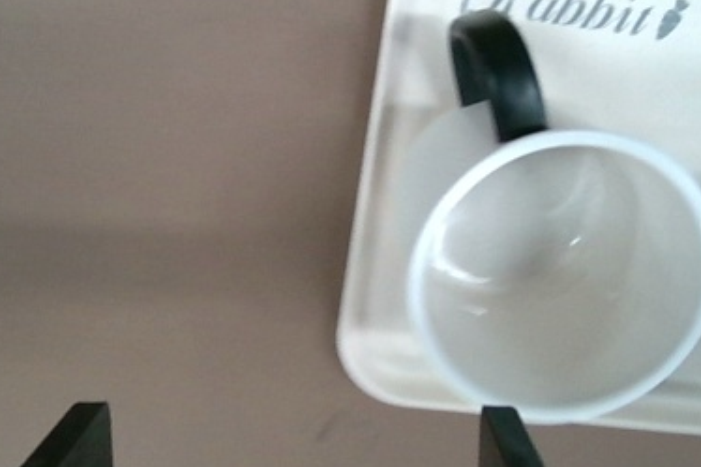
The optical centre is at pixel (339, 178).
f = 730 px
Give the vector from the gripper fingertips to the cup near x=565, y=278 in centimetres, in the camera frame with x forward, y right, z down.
(13.9, 10.4, -2.0)
